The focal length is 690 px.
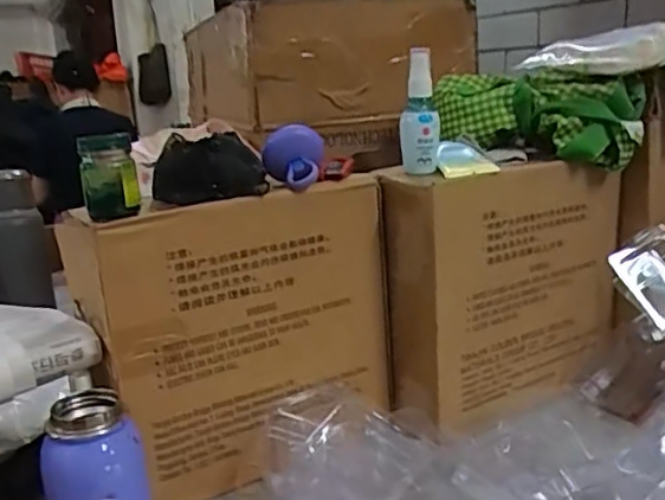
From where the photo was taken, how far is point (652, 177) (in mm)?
771

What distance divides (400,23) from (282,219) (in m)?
0.39

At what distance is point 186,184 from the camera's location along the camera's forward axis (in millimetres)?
597

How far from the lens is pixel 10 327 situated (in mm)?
638

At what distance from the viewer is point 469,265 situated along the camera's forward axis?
682mm

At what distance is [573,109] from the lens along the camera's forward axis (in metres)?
0.73

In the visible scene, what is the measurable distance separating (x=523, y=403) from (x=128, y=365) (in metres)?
0.43

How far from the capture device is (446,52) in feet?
3.06

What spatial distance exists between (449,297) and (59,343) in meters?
0.36

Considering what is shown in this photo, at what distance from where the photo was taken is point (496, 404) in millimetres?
742

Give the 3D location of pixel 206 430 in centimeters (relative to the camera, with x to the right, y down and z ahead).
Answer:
(-11.6, 16.6, 63.4)

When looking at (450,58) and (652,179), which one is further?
(450,58)

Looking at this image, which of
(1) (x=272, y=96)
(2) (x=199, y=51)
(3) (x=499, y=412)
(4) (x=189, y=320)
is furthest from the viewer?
(2) (x=199, y=51)

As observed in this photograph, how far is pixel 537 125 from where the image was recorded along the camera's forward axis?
0.77m

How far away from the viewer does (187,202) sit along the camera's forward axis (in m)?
0.61

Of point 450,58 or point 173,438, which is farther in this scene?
point 450,58

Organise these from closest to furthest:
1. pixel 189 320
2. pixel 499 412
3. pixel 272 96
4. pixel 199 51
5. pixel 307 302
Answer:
pixel 189 320, pixel 307 302, pixel 499 412, pixel 272 96, pixel 199 51

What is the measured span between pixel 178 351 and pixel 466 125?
41.1 cm

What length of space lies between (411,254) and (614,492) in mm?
275

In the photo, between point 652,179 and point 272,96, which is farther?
point 272,96

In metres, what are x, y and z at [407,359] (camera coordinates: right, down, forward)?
(0.080, 0.116, 0.731)

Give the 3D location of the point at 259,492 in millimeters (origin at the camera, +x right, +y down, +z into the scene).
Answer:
(-70, 232, 661)

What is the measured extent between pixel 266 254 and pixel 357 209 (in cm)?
10.7
